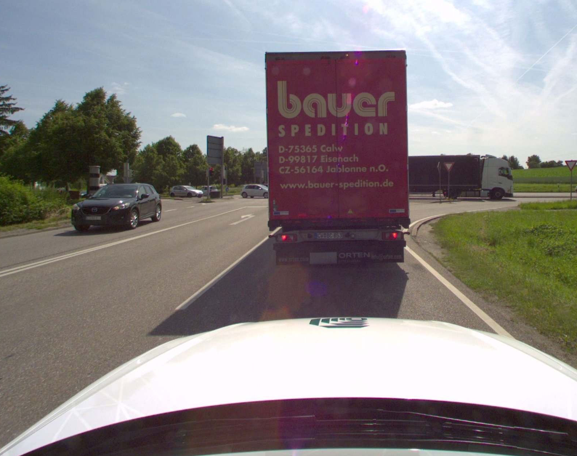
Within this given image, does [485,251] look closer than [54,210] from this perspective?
Yes

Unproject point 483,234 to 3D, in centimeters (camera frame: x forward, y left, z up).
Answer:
(1170, -690, -24)

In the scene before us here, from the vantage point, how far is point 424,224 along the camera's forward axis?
511 inches

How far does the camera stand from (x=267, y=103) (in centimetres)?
605

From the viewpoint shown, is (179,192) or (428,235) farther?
(179,192)

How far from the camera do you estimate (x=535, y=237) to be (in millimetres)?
9583

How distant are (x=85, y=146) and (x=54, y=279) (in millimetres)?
27476

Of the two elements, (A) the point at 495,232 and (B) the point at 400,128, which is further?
(A) the point at 495,232

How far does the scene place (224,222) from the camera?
14.9 meters

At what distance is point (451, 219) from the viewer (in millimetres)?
14328

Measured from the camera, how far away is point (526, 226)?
10.7 meters

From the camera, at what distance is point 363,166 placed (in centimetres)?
633

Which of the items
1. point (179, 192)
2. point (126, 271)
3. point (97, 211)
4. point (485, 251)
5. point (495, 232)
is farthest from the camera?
point (179, 192)

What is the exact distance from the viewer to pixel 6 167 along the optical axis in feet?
133

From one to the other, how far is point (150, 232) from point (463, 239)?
9.87 m

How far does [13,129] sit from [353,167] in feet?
195

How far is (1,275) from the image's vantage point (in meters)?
7.04

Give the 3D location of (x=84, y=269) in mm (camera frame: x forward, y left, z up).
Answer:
(7282, 3719, -706)

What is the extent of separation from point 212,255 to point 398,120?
4854mm

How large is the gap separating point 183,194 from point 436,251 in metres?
38.2

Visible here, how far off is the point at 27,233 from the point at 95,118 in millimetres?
21665

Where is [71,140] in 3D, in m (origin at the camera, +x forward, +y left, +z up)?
(29.56, 16.73, 6.93)

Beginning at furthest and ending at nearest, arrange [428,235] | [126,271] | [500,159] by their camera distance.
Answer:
[500,159] → [428,235] → [126,271]
